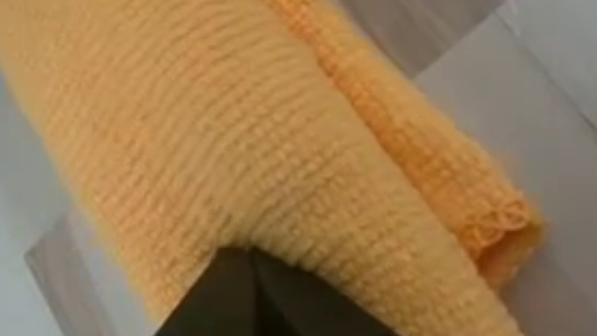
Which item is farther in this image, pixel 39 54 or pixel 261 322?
pixel 39 54

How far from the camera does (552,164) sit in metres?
0.09

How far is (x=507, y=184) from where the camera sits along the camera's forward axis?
0.310 ft

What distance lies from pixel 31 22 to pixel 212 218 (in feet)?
0.17

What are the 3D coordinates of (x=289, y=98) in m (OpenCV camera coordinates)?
(-0.002, -0.010, 0.102)

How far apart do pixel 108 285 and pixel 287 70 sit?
0.05 meters

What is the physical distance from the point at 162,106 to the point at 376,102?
0.104 ft

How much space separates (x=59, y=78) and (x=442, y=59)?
0.203 ft

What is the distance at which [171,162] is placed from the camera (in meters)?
0.10

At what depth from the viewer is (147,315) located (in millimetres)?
116

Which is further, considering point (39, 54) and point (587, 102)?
point (39, 54)

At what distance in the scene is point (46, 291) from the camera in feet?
0.40

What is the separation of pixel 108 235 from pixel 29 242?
25mm

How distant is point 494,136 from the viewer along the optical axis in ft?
0.31

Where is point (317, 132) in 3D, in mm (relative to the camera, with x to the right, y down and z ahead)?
(2, -5, 100)

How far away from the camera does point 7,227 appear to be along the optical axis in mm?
126

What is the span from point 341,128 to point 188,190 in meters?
0.02

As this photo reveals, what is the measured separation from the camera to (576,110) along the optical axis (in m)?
0.09

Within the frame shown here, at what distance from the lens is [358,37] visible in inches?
4.04

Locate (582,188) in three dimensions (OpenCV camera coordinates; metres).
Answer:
(0.034, 0.002, 0.091)
